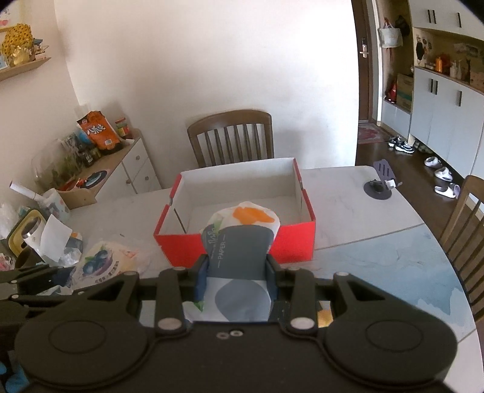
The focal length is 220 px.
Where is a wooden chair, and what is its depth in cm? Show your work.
Location: (231, 138)
Edges: (189, 142), (272, 132)
Size in the image = √((272 − 189)² + (142 − 132)²) = 84 px
Physical size ≈ 44.0 cm
Distance = focal length × physical size / size in the image = 220 × 44.0 / 84 = 115.2 cm
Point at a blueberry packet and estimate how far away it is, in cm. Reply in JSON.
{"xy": [102, 263], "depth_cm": 47.9}
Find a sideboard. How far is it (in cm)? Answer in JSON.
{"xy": [120, 169], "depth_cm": 91.8}
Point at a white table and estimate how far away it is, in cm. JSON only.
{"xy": [347, 205], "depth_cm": 48.9}
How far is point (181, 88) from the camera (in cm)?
101.8
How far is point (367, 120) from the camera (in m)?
2.617
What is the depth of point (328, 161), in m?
1.328
